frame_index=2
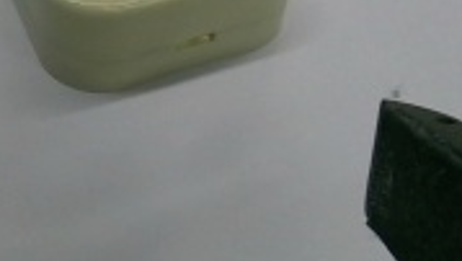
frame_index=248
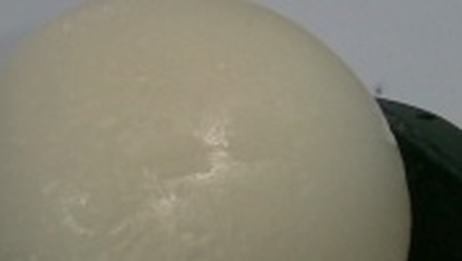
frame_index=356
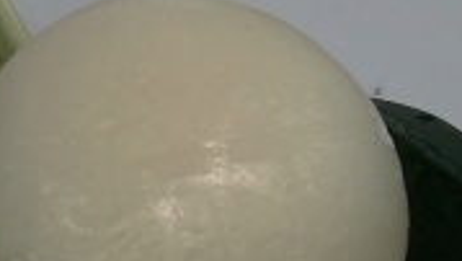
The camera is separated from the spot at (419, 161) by 8.9 centimetres.
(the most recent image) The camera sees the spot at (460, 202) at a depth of 8.2 centimetres.
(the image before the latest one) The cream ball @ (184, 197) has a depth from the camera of 6.9 centimetres.
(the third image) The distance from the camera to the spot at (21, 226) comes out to 6.8 centimetres.
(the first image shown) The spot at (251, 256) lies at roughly 14.9 centimetres from the camera.
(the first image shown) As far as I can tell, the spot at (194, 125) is 16.9 centimetres from the camera.
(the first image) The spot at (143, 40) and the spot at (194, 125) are 3.0 centimetres apart.
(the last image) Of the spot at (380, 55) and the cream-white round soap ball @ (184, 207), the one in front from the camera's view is the cream-white round soap ball @ (184, 207).
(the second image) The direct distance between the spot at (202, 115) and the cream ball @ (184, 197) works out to 1.1 centimetres.
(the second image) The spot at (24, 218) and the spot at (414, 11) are 12.0 centimetres apart.
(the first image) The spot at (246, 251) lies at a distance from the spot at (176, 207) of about 2.1 centimetres.
